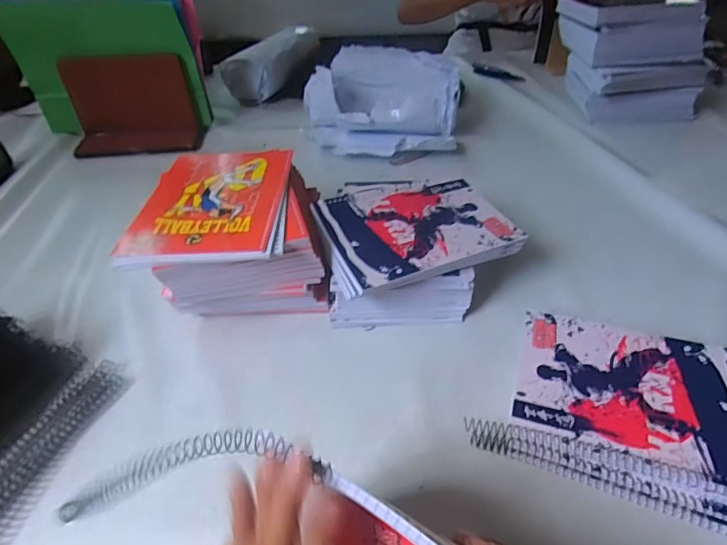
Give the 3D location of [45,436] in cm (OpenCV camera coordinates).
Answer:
(-28.3, 14.7, 44.3)

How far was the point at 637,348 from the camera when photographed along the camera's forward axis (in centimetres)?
43.3

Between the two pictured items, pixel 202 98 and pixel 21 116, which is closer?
pixel 202 98

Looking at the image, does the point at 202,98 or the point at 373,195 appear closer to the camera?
the point at 373,195

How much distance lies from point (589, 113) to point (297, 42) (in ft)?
2.053

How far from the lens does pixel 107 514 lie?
383mm

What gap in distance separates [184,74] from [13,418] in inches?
24.07

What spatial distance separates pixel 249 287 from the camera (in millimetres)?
485

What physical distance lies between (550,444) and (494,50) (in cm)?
116.1

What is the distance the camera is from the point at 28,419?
1.487 feet

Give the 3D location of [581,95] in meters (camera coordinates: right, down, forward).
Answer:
(0.409, -0.332, 0.849)

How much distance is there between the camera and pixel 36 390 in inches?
18.50

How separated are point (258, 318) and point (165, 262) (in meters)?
0.124

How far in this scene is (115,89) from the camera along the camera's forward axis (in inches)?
33.41

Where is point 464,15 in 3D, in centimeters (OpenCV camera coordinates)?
(27.8, -70.5, 126.8)

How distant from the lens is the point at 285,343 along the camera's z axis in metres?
0.510

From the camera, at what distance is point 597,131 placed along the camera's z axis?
826 millimetres

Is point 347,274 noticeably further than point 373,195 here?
No

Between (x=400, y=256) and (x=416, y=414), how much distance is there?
15.7 cm

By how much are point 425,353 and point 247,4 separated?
6.277 feet

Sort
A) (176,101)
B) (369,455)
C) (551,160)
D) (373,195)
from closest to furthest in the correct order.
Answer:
(369,455) → (373,195) → (551,160) → (176,101)

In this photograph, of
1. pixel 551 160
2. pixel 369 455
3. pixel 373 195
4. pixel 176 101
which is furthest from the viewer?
pixel 176 101

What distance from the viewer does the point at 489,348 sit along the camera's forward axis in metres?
0.465
